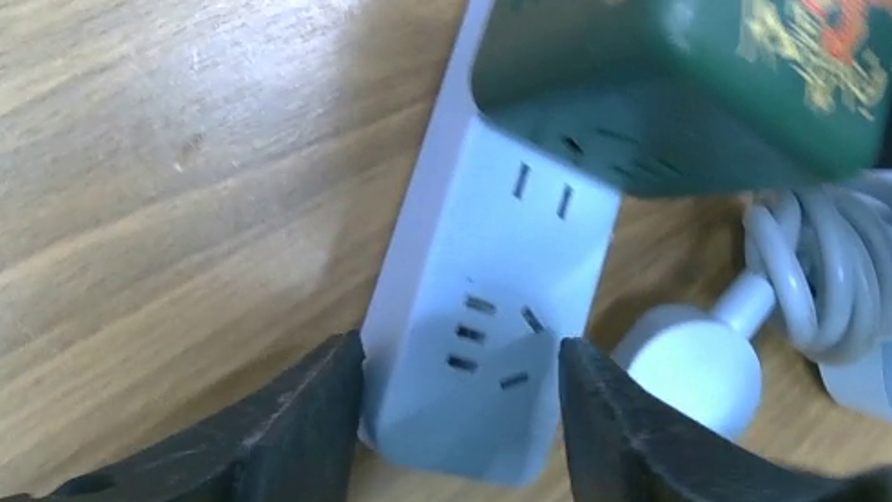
(1) If the white power strip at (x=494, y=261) were perfectly sharp in this shot, would any blur on the plug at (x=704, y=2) come from it being behind the focus or in front of the focus?
Solution: in front of the focus
(2) If you pan a magnifier downward starting at the photo's top edge, which of the plug or the white power strip does it pass over first?
Solution: the plug
(3) Suppose I flip the picture like a mirror. Where does the plug land relative to the white power strip: left or right?
Solution: left
(4) Seen from the camera, does reaching the white power strip from its left put the hand between the plug and the white power strip?
Solution: no
(5) If a gradient fades the image to black at its top edge, which of the white power strip or the plug would be dimmed more?
Solution: the plug
